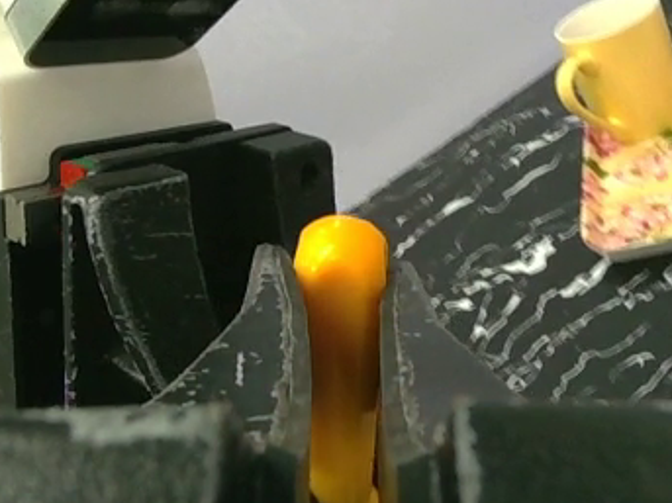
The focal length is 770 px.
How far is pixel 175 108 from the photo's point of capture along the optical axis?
0.576ft

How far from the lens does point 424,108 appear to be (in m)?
0.80

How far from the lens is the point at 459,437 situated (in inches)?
1.44

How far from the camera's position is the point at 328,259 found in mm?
120

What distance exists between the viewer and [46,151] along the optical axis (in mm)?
153

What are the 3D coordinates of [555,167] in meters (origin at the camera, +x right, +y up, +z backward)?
(0.186, 0.071, -0.641)

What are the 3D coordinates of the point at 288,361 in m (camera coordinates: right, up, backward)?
(-0.006, -0.013, -0.095)

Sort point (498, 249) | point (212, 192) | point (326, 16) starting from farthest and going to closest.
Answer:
point (326, 16), point (498, 249), point (212, 192)

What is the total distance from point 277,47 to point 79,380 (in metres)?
0.61

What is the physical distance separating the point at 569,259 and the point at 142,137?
427mm

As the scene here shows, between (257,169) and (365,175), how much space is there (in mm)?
625

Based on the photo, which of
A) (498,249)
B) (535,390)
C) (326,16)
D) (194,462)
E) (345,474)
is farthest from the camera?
(326,16)

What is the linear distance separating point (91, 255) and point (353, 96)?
64.2 cm

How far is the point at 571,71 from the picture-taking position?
21.69 inches

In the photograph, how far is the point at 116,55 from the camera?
15.7 centimetres

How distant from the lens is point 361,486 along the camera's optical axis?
147 mm

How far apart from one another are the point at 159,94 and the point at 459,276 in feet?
1.45

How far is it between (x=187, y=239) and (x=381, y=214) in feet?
1.93

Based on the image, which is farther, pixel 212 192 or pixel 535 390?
pixel 535 390

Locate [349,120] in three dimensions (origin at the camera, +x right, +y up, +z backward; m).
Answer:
(0.014, 0.133, -0.769)

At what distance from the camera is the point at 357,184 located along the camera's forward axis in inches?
31.04

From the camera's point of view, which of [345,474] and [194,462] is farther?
[345,474]
